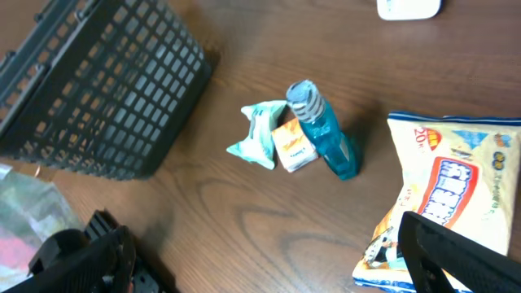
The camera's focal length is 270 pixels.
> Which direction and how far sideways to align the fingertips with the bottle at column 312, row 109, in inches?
right by 2.0 inches
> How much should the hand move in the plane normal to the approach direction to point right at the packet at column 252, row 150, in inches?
left by 0.4 inches, then down by 4.6 inches
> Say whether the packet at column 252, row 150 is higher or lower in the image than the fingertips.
higher
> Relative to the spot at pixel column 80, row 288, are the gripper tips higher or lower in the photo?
higher
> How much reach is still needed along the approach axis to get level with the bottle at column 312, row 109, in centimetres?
about 17.7 centimetres
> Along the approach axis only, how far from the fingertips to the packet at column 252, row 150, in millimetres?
about 318 millimetres
